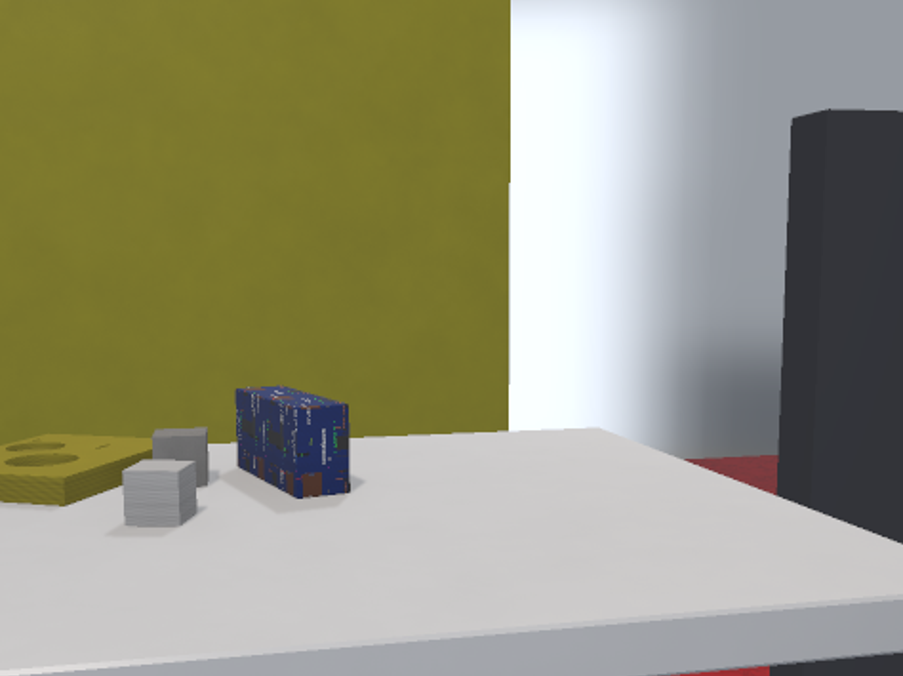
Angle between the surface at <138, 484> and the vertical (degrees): 0 deg
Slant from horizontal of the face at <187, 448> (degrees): 90 deg
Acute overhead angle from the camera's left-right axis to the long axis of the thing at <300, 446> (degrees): 61 deg
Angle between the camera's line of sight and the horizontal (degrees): 4 deg
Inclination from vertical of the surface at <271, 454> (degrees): 0 deg
